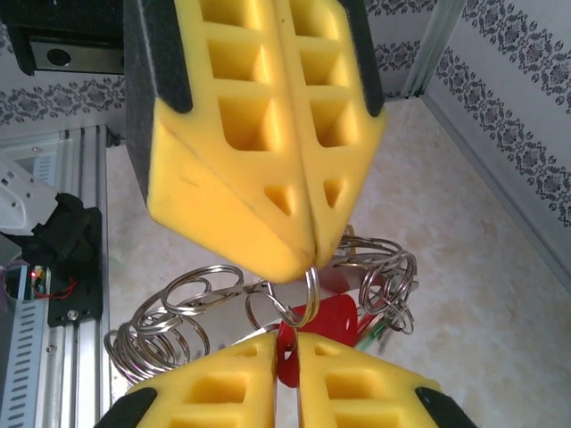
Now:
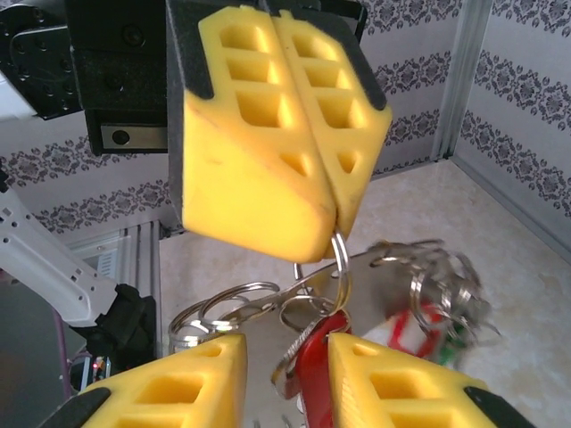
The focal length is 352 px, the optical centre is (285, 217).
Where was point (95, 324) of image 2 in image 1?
[31, 233]
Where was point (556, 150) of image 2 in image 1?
[523, 102]
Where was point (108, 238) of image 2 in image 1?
[45, 139]
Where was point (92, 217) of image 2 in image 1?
[25, 112]
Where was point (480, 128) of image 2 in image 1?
[456, 69]
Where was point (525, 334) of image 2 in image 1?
[459, 273]
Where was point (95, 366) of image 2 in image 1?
[33, 274]
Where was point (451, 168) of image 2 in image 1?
[420, 107]
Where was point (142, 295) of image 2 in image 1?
[86, 206]
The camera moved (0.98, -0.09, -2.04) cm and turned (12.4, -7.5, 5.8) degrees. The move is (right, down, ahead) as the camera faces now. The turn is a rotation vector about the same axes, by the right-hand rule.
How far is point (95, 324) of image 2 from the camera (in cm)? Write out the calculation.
In image 1: (31, 233)
Lens distortion: small
With the camera's turn undone = (31, 233) rotated by (-12.4, 7.5, -5.8) degrees = (94, 330)
Shift in y = 330 - 324 = 6 px, too small to triangulate
Depth by eye ~ 45.5 cm
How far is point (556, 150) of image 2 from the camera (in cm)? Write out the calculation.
In image 1: (523, 102)
Lens distortion: small
With the camera's turn undone = (523, 102) rotated by (-12.4, 7.5, -5.8) degrees = (571, 148)
Shift in x = 571 - 556 = 15 px
Pixels from centre = 571 - 285 = 286 px
Depth = (focal length * move right - pixels from centre * move ahead) / shift = (352 * 0.98 - 286 * (-2.04)) / 15 = (344.96 - (-583.44)) / 15 = 928.4 / 15 = 61.9 cm
